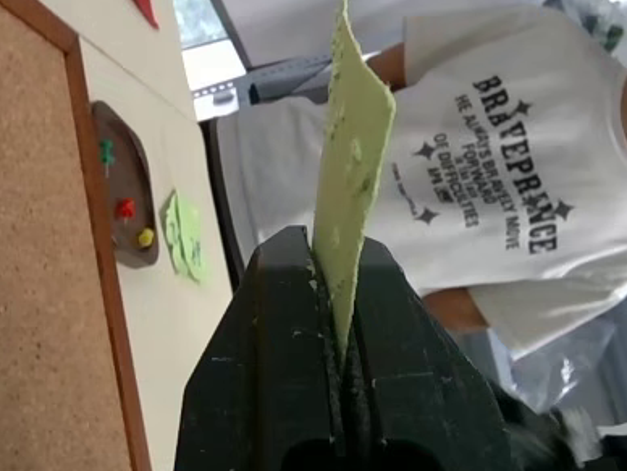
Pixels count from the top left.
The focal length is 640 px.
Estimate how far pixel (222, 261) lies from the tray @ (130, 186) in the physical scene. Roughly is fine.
10 inches
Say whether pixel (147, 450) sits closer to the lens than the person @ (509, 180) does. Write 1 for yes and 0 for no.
1
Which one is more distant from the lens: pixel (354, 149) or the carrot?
Carrot not found
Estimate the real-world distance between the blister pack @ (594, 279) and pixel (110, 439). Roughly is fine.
Blister pack not visible
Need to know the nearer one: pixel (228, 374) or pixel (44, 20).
Pixel (228, 374)
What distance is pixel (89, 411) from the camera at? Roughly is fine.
10 inches
